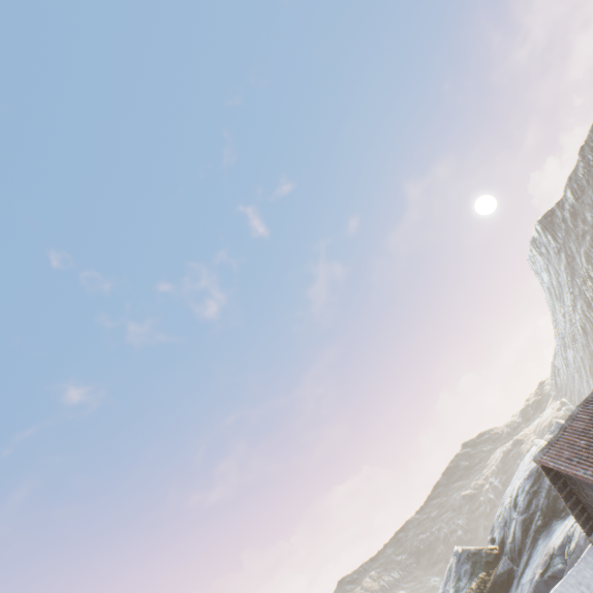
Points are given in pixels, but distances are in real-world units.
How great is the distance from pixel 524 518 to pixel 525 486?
2846 mm

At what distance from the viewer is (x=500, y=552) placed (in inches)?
1115

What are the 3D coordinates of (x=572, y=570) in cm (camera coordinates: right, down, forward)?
(1168, 1146, 1417)

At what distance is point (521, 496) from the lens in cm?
2810

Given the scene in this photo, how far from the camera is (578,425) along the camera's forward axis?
1417 centimetres

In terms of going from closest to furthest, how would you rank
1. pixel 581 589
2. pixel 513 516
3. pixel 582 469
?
pixel 582 469, pixel 581 589, pixel 513 516

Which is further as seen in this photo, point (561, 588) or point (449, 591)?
point (449, 591)

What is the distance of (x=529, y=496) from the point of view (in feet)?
88.2

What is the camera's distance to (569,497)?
14.1 metres

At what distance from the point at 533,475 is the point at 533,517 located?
317 cm

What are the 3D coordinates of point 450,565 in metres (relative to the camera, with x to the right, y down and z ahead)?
(13.63, 23.38, 29.68)

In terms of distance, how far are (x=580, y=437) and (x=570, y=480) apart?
77.1 inches

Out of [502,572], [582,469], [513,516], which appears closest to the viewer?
[582,469]

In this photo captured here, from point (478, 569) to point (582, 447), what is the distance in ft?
69.7

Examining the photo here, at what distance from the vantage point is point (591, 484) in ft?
42.5

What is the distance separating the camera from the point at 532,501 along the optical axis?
26518 mm

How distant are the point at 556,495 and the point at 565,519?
90.9 inches

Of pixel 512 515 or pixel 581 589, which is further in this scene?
pixel 512 515

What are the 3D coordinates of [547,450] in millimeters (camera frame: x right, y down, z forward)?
(10588, 6421, 13980)

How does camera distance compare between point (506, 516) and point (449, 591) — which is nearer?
point (449, 591)

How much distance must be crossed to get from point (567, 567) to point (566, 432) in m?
8.59

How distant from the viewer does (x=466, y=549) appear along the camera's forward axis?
28507 millimetres

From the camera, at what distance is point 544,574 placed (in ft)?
66.4
